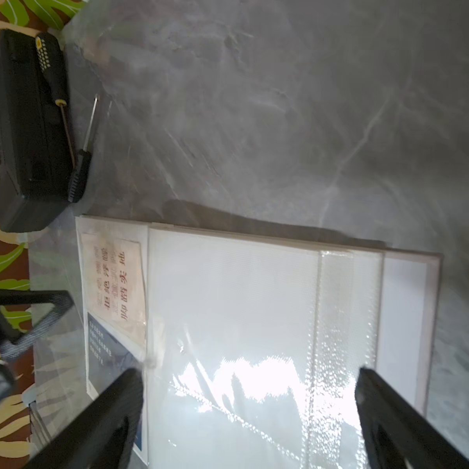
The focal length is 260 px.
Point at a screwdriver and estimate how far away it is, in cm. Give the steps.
Pixel: (78, 181)
Edges: (73, 202), (97, 94)
Span in the image = sqrt((97 - 73)^2 + (202 - 94)^2) = 111 px
Physical span ≈ 13.6 cm
Depth = focal length * physical span / span in the image = 260 * 13.6 / 111 = 31.9 cm
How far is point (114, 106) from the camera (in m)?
0.297
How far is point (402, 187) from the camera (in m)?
0.123
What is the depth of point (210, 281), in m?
0.196
